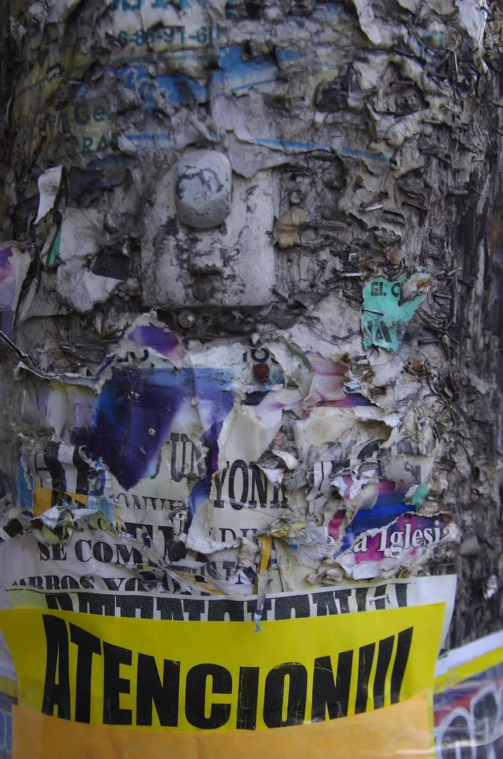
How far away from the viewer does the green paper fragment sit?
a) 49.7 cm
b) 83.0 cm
a
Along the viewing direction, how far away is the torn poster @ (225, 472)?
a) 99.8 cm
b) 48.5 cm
b
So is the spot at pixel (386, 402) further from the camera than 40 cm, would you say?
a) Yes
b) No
a
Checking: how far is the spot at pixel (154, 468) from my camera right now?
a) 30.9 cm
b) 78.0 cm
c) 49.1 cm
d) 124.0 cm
c
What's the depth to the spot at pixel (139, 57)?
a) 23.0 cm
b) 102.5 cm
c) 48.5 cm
c
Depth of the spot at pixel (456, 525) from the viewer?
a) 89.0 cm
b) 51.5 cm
b
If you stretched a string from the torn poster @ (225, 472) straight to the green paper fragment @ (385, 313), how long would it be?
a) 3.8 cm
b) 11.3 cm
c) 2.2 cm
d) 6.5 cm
b
